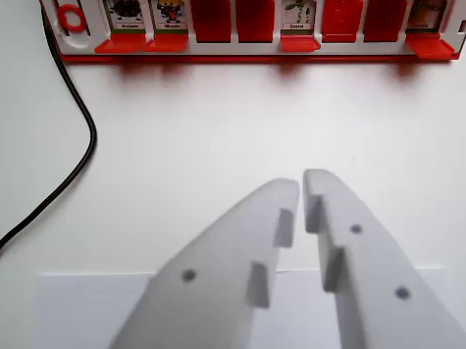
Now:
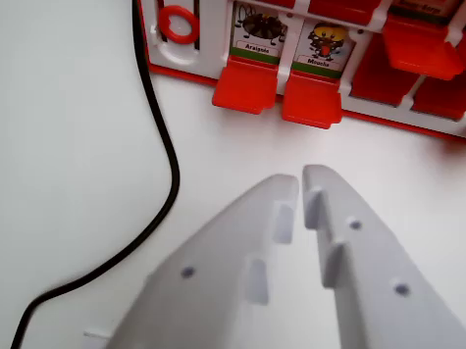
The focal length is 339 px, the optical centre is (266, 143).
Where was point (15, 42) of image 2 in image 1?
out of view
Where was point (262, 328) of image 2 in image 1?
[181, 237]
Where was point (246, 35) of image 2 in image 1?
[119, 17]
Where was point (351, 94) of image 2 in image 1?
[199, 41]
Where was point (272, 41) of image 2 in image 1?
[136, 17]
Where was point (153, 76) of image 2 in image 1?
[67, 67]
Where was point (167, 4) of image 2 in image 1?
[61, 5]
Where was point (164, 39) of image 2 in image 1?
[66, 32]
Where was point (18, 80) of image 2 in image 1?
out of view
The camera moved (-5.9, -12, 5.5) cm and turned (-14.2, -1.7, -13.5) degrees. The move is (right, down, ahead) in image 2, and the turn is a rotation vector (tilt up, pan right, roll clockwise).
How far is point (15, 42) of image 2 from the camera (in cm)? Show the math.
In image 1: out of view, so can't triangulate
Estimated depth ≈ 18.6 cm
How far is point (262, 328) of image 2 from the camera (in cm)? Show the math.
In image 1: (181, 237)
Lens distortion: small
Without the rotation = (181, 237) rotated by (14.2, 1.7, 13.5) degrees = (185, 131)
Disparity in y = 131 − 328 = -197 px
Pixels from centre = 131 − 143 = -12 px
Depth = (focal length × move down − pixels from centre × move ahead) ÷ disparity = (339 × (-12) − (-12) × 5.5) ÷ (-197) = (-4068 − (-66)) ÷ (-197) = -4002 ÷ (-197) = 20.3 cm
